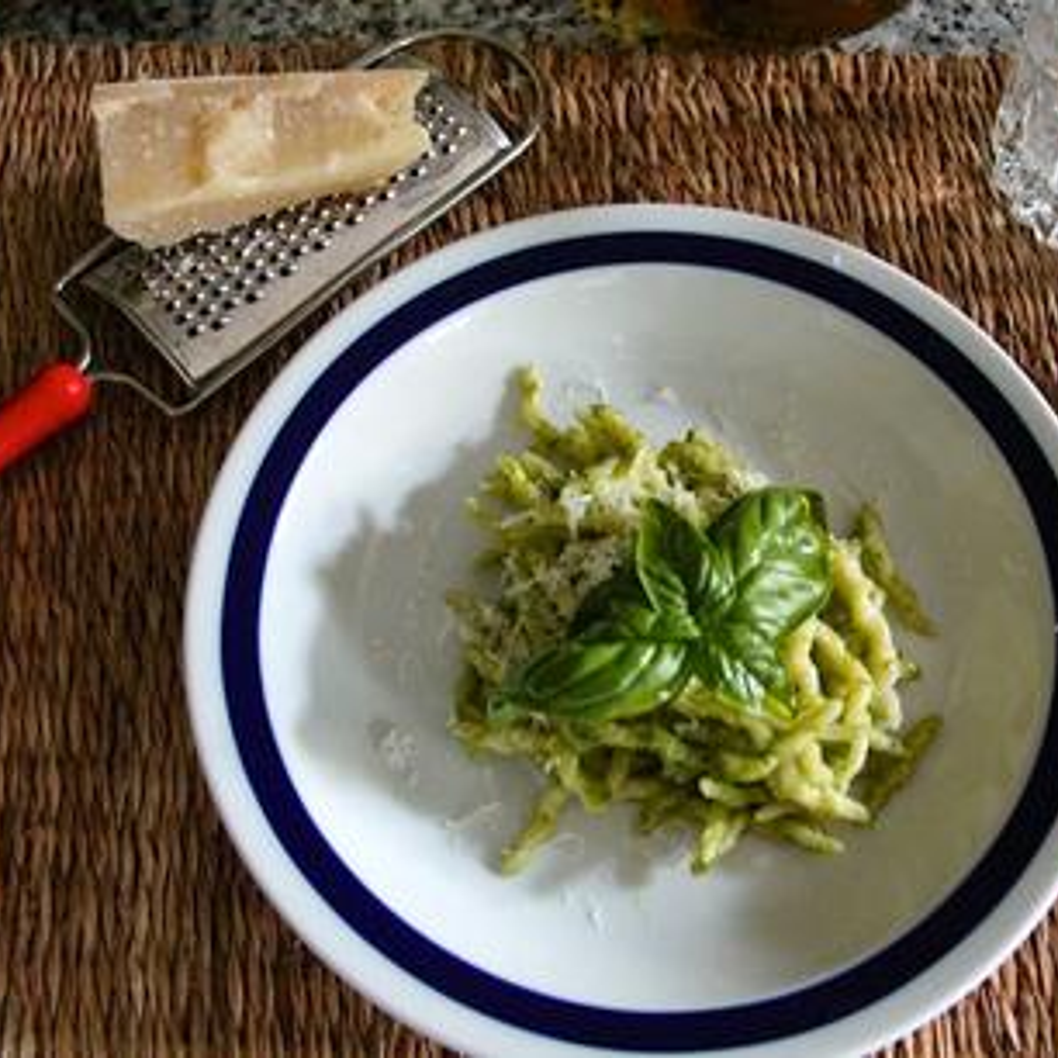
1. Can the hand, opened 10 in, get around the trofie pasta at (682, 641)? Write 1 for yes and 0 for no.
1
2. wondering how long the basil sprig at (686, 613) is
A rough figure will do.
~4 in
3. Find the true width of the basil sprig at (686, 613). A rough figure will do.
~2 in
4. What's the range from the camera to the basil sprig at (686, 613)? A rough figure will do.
~25 in
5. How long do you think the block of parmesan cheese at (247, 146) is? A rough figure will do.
~4 in
